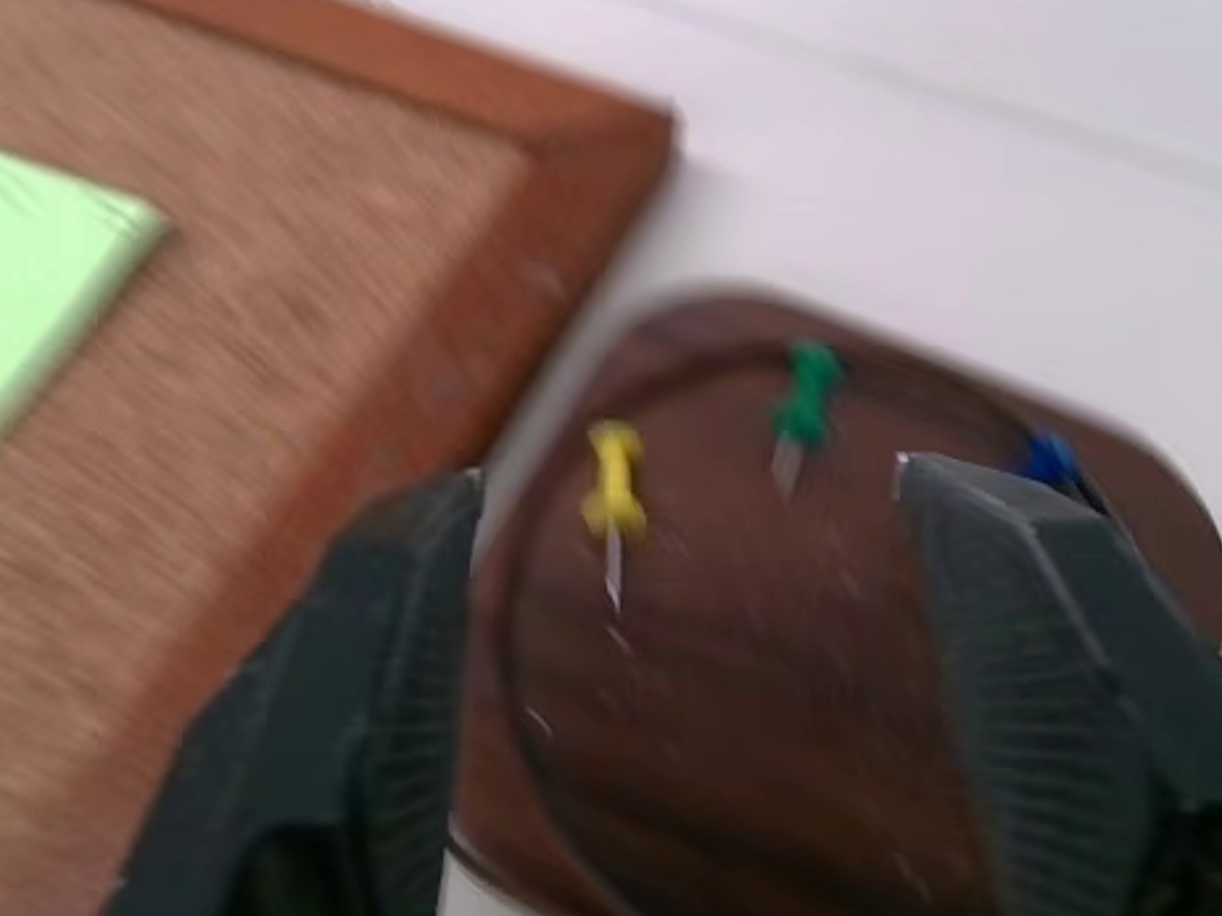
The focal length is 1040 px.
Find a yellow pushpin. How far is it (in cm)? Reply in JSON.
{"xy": [613, 513], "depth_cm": 14.1}
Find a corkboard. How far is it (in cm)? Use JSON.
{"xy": [397, 201], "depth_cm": 16.6}
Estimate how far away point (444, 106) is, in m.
0.18
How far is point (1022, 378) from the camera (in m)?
0.17
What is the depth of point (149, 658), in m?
0.13
